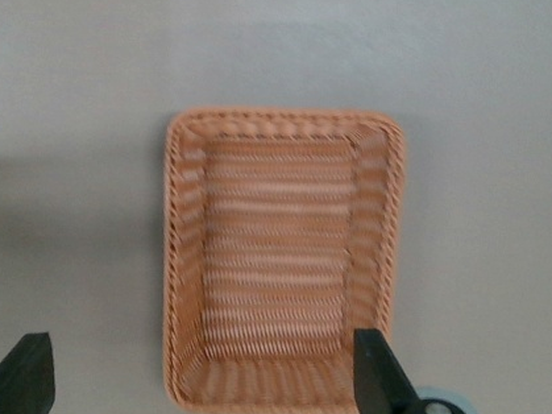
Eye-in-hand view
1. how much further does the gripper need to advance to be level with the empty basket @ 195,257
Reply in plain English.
The remaining forward travel before the fingers are even with the empty basket @ 195,257 is 412 mm.
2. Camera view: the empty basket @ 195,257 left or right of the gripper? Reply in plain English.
To bring the tool in line with the empty basket @ 195,257, nudge it left.
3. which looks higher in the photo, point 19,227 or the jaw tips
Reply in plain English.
Point 19,227 is higher in the photo.
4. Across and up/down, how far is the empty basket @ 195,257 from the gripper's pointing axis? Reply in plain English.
To center the empty basket @ 195,257 on the tool axis, the gripper moves 34 mm to the left and 108 mm down.
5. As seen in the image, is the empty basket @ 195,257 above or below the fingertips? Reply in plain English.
In the image, the empty basket @ 195,257 is above the fingertips.
